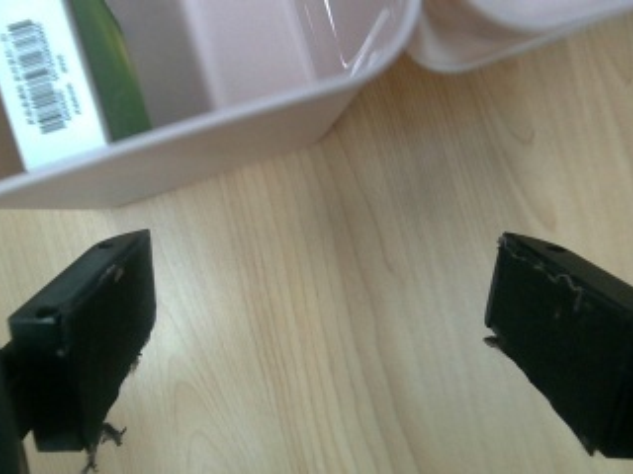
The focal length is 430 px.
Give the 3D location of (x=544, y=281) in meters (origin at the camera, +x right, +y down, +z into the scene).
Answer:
(0.042, 0.008, 0.083)

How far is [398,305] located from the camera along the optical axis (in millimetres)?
247

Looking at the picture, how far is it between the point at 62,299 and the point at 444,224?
0.705 feet

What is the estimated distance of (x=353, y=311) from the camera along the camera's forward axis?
0.244 metres

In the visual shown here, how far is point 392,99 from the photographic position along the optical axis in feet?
0.788

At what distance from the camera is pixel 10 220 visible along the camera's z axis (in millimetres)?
220

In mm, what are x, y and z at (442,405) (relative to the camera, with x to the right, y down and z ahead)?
(71, 97, 253)

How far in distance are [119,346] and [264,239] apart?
0.525 ft

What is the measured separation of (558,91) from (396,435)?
214mm

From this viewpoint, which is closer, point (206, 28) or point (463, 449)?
point (206, 28)

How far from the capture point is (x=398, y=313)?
0.247 meters

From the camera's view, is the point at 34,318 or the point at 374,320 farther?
the point at 374,320

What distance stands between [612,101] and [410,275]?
0.149 m

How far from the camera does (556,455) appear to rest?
0.262 meters

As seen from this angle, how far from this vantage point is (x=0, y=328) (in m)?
0.222

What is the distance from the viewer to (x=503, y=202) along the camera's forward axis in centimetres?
25.0
